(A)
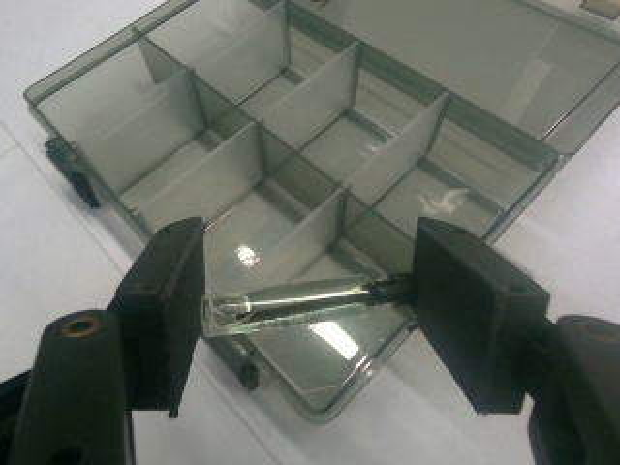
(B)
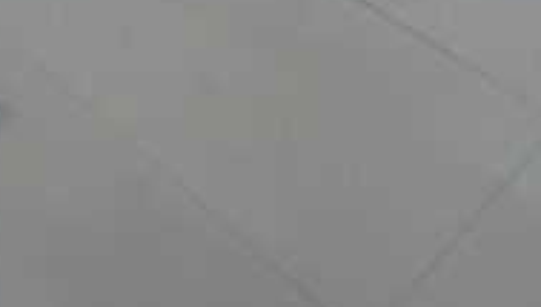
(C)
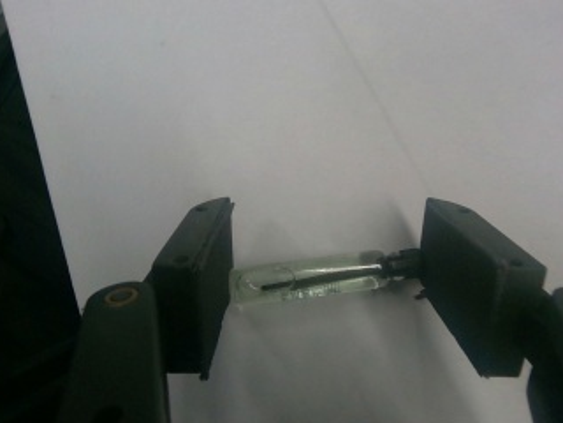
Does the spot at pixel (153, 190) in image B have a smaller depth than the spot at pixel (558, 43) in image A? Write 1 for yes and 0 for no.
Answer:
1
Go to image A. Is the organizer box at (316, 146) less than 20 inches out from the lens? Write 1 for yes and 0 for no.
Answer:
1
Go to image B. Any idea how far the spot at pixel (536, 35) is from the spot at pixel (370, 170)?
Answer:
roughly 3 inches
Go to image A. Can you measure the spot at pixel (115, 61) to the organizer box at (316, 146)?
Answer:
roughly 4 inches
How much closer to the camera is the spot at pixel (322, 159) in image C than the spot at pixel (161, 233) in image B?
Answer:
2 inches
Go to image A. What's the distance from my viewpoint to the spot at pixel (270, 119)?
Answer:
roughly 7 inches
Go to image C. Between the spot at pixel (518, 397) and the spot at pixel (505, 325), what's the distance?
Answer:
roughly 2 inches
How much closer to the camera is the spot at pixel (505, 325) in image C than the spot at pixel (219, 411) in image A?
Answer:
4 inches
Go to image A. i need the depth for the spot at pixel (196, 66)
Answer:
roughly 8 inches
